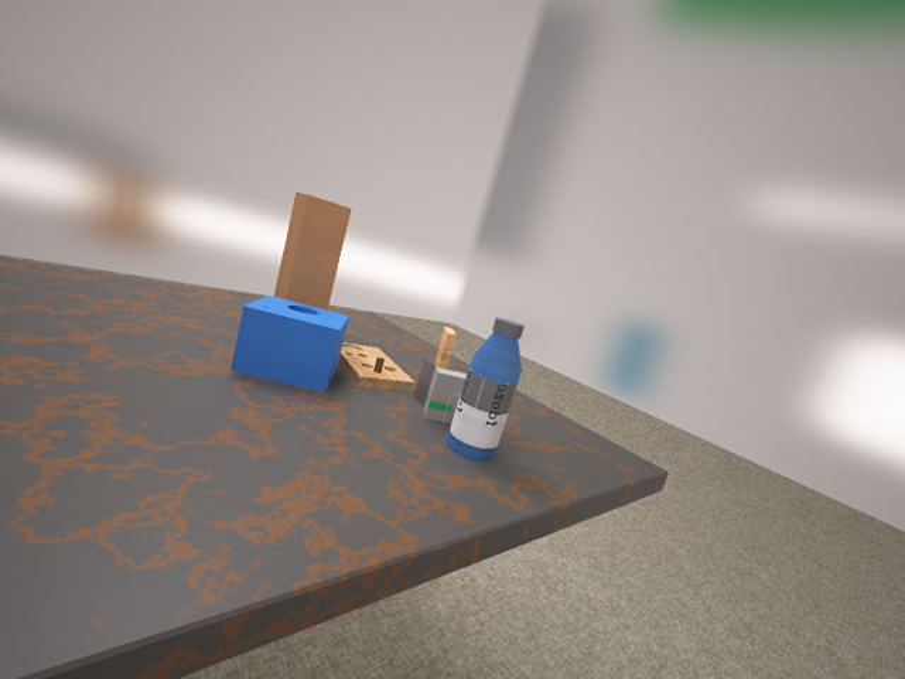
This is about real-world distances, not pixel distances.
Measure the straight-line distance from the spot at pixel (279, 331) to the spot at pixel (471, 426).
236 millimeters.

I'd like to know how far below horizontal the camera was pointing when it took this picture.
10 degrees.

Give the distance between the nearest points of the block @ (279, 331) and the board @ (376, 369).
12 millimeters.

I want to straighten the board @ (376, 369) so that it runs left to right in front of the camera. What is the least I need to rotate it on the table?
60 degrees.

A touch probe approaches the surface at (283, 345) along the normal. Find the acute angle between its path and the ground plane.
0 degrees.

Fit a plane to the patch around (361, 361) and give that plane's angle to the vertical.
89 degrees.

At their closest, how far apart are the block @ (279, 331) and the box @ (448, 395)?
117 millimeters.

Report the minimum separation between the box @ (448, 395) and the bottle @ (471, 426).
30 millimeters.

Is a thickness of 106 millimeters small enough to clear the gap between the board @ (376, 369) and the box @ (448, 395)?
No.

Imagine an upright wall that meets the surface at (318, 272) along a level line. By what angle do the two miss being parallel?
0 degrees.

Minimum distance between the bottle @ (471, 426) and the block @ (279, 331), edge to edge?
153 millimeters.

